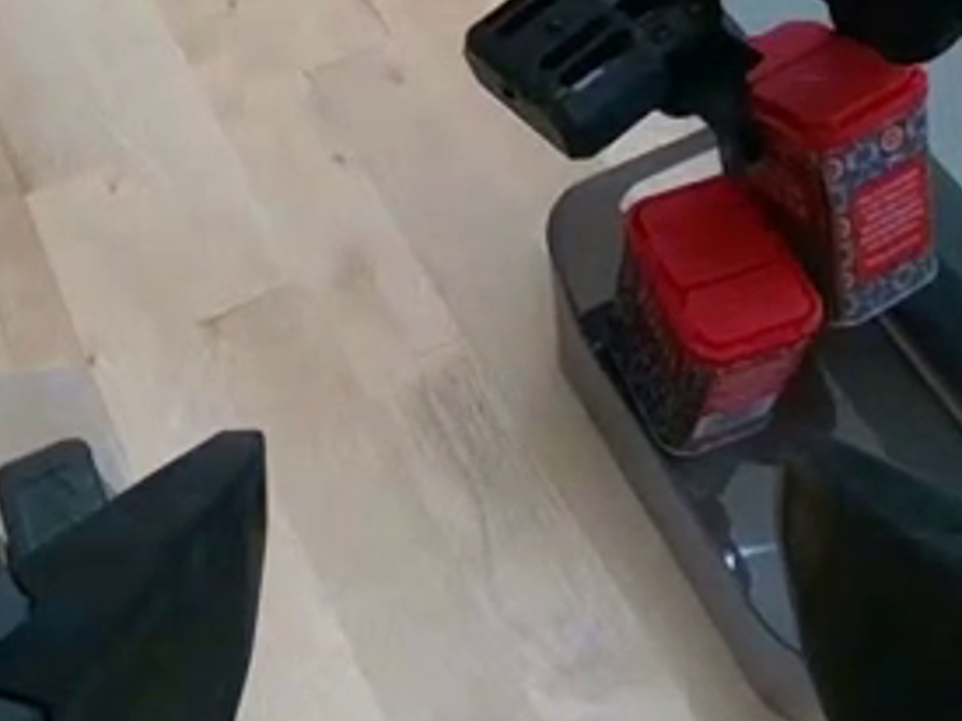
(1) Is the width of the red-topped box at <715, 292> too great for fingers that open to 4 cm? (Y/N)
Solution: Y
(2) Which way does the red-topped spice tin at <841, 103> have to go in the picture to reach the red-topped box at <715, 292>? Up or down?
Solution: down
(3) Assuming the camera doesn't move, which way should the red-topped box at <715, 292> be pushed sideways so it sits in the horizontal centre of the image?
Solution: left
